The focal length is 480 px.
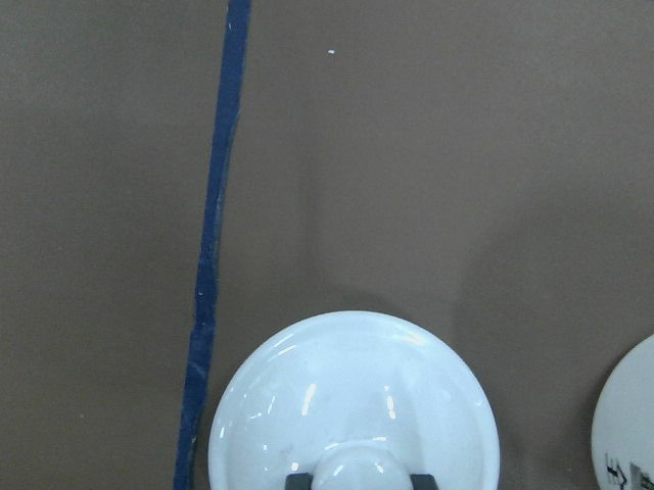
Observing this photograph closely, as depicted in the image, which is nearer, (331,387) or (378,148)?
(331,387)

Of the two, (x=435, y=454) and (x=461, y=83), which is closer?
(x=435, y=454)

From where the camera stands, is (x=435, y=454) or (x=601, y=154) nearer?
(x=435, y=454)

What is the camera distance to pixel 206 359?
193 mm

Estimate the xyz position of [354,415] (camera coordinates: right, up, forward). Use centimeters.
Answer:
(1.0, -6.1, 17.2)

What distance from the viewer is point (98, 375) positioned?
0.630ft

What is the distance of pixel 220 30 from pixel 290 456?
0.171 meters

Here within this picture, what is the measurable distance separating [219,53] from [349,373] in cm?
14.0

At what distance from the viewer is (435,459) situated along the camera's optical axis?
0.559 ft

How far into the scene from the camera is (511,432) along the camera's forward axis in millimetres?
193

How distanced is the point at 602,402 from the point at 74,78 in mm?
254

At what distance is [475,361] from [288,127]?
12.4cm

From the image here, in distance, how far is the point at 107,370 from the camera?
19.2 cm

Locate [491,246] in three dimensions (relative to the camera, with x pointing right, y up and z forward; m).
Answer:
(0.068, 0.001, 0.196)

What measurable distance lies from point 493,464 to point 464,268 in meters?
0.074

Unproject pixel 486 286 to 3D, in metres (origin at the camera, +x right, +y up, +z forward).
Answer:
(0.066, -0.016, 0.196)

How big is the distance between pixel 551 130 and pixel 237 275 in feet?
0.472

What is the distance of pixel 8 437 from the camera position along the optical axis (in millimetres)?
191

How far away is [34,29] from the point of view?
199 millimetres

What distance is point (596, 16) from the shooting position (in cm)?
20.1

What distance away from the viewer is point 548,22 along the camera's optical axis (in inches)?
7.90
